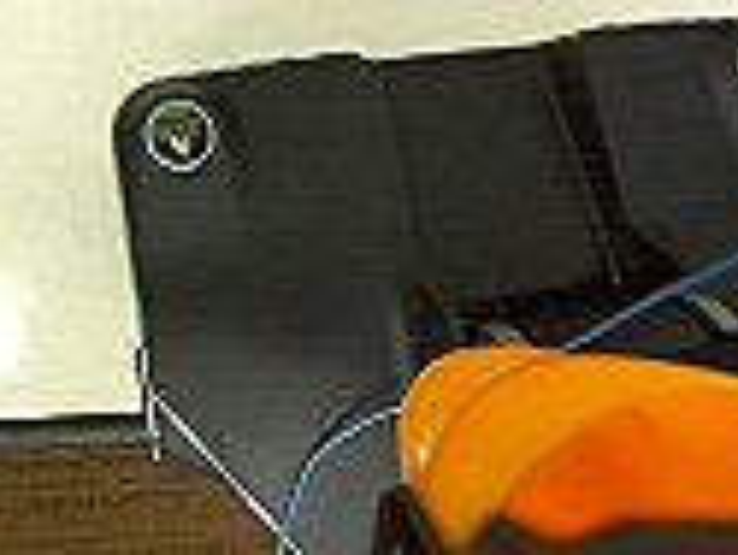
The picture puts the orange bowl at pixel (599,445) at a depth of 18 centimeters.
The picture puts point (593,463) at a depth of 17 centimeters.
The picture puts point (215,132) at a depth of 42 centimeters.
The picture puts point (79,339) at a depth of 65 centimeters.
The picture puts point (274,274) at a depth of 41 centimeters.
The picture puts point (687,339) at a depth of 38 centimeters.
